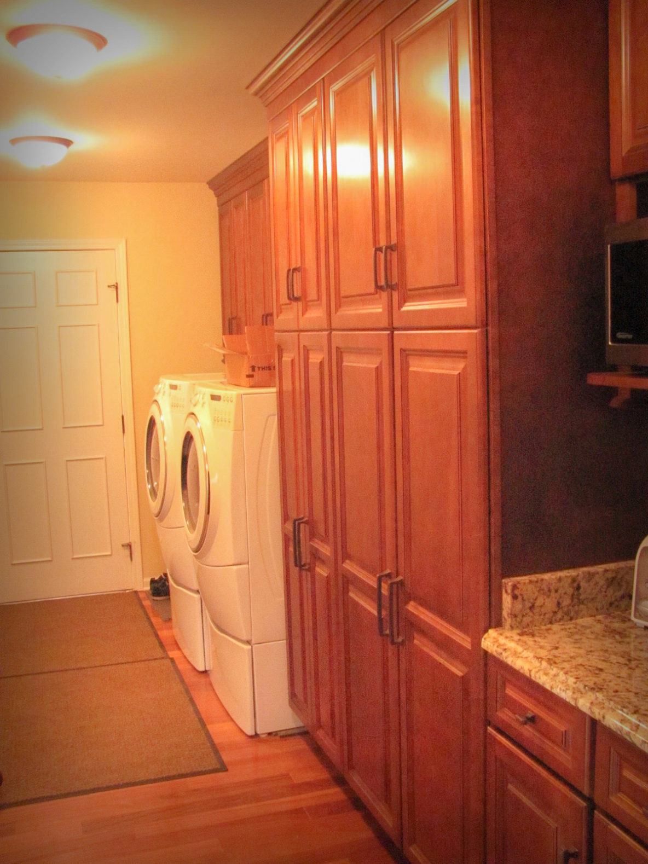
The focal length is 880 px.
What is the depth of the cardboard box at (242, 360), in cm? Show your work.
Opposite edges: (209, 345), (275, 345)
True span ≈ 25.3 cm
Span in pixels = 275 − 209 = 66 px
Depth = focal length × true span ÷ span in pixels = 880 × 25.3 ÷ 66 = 337.3 cm
